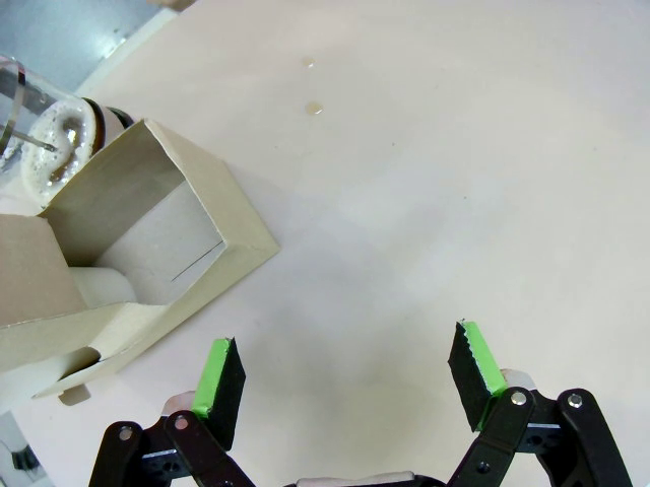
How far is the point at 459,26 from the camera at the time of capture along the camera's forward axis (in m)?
0.239

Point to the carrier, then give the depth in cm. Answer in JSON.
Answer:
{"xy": [151, 254], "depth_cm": 26.4}

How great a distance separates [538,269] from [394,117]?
14.6 centimetres

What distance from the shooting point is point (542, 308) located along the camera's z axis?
221 mm

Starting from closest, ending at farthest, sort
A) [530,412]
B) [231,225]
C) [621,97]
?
[530,412] < [231,225] < [621,97]

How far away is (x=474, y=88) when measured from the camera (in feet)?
0.772

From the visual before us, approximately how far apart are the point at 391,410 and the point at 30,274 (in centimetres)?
23.2

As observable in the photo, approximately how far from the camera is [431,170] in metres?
0.238

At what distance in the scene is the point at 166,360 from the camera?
0.258 meters

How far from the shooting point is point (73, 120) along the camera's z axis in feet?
0.622

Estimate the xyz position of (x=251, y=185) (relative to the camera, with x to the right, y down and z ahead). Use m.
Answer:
(-0.052, -0.045, 0.255)

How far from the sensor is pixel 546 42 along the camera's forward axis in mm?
227

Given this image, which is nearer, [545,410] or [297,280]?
[545,410]

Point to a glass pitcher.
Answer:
(42, 152)

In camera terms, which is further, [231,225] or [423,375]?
[423,375]

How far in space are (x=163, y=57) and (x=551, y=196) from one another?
335 mm

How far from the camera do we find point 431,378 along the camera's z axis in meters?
0.230

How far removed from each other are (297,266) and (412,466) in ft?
0.549

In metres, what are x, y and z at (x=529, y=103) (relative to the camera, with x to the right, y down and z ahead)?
(0.152, -0.107, 0.229)
